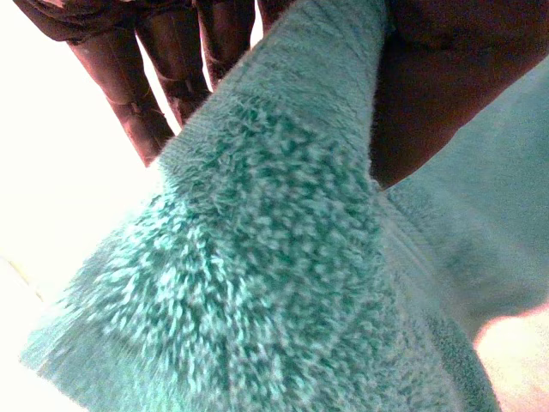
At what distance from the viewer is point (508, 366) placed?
41.4 cm

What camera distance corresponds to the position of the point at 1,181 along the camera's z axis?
1.843 ft
